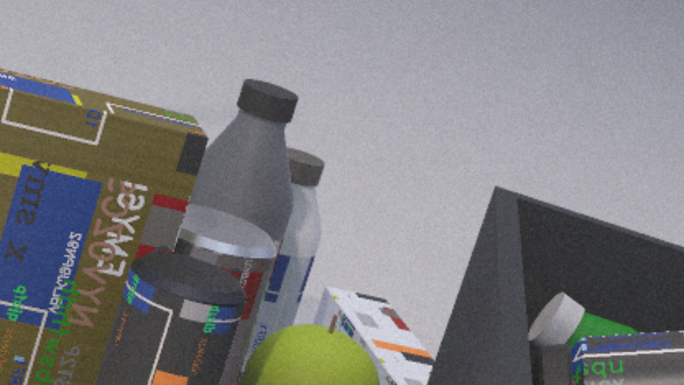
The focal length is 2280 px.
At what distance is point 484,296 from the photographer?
1.055m

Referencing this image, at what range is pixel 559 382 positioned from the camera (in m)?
1.010

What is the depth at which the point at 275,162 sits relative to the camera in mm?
1183

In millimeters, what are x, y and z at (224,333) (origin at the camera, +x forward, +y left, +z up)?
(992, 51, -61)

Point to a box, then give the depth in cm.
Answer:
(41, 259), 106.3 cm

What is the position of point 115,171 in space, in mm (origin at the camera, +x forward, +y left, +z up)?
(1059, 105, 10)

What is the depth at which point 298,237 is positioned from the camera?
129.5cm

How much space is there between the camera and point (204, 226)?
112.7 centimetres

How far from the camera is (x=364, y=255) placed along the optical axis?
1656 millimetres

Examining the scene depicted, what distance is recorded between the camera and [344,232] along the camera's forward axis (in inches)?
66.99

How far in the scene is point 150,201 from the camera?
1068 millimetres
